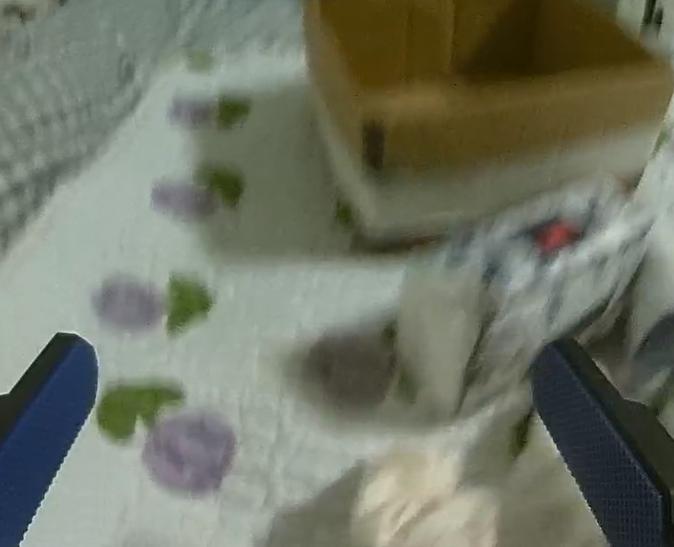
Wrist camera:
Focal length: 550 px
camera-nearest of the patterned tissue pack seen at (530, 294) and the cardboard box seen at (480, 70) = the patterned tissue pack
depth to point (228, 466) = 23.8 centimetres
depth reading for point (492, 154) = 27.9 centimetres
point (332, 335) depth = 28.8 centimetres
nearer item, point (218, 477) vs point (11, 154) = point (218, 477)
